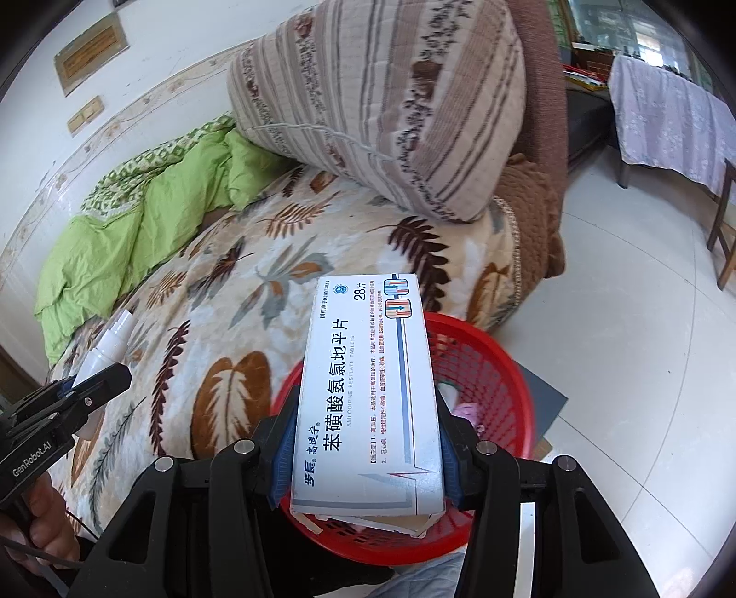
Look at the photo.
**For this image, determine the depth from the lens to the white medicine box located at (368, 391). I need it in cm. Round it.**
10

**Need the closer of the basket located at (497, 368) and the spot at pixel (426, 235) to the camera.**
basket located at (497, 368)

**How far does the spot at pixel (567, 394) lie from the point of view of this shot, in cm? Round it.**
52

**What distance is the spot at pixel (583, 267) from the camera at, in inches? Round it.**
28

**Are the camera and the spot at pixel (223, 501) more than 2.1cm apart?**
Yes

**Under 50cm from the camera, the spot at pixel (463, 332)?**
Yes

